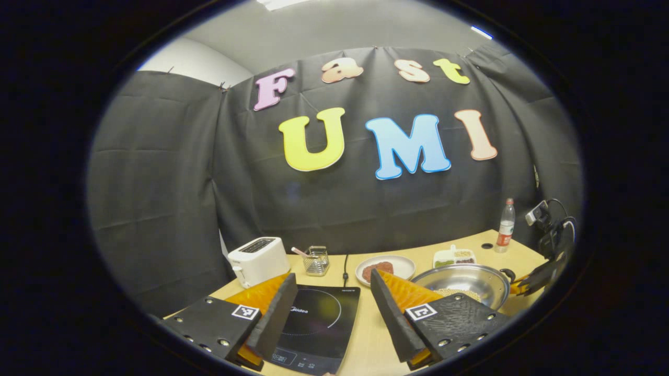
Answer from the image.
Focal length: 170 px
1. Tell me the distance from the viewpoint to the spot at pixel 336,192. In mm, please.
around 789 millimeters
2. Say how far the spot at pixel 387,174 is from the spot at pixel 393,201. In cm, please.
around 14.7 centimeters
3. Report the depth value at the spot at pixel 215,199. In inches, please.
around 35.3 inches
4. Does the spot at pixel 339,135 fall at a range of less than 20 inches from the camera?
no
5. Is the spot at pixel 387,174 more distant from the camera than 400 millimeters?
yes
